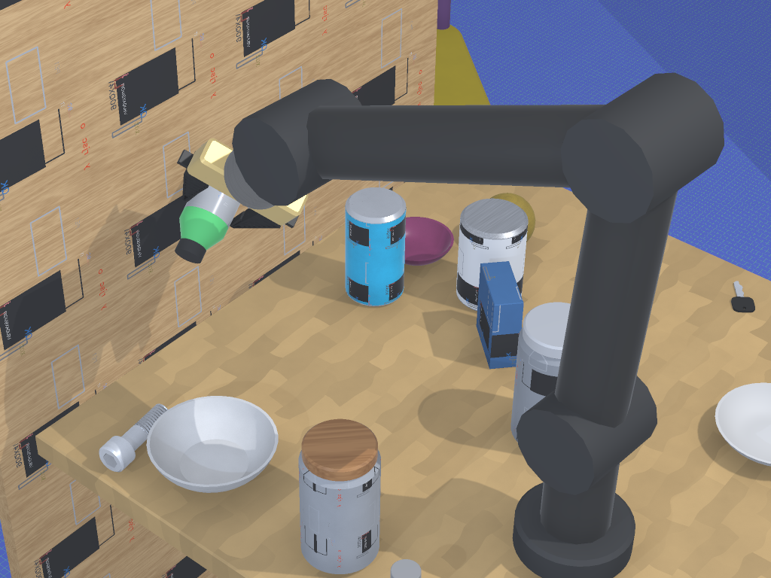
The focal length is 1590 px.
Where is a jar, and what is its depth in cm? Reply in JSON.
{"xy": [339, 496], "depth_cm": 139.6}
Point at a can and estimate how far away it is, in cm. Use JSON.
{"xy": [489, 243], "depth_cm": 170.6}
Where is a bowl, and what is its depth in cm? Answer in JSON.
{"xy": [426, 241], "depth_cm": 186.7}
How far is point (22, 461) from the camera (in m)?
1.698
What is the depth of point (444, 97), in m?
2.471
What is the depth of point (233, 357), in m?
1.705
